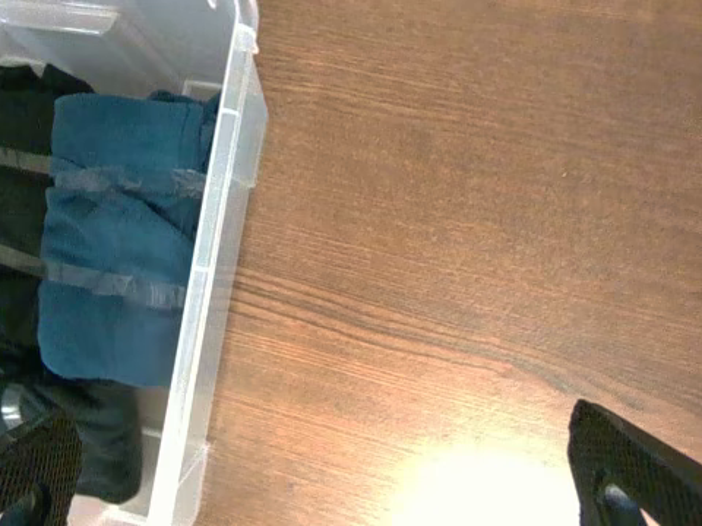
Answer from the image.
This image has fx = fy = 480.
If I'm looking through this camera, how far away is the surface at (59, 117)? 29.5 centimeters.
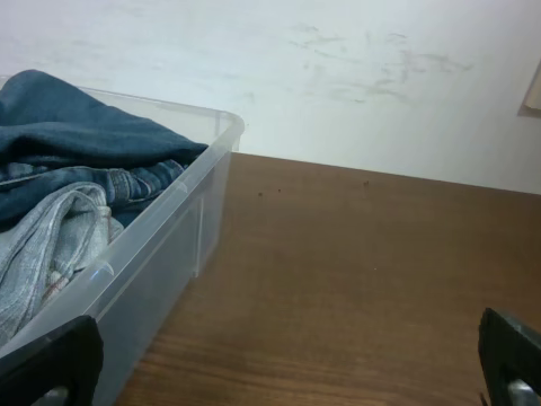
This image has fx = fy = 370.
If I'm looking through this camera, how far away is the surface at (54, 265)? 18.9 centimeters.
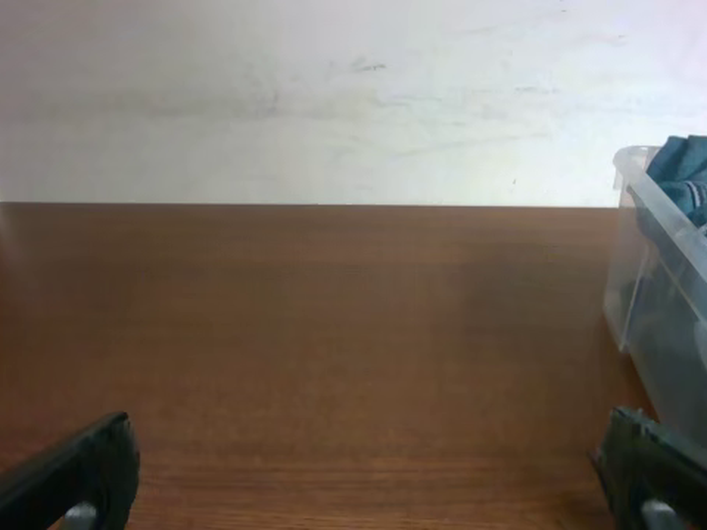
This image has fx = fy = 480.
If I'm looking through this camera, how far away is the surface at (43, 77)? 58.0 centimeters.
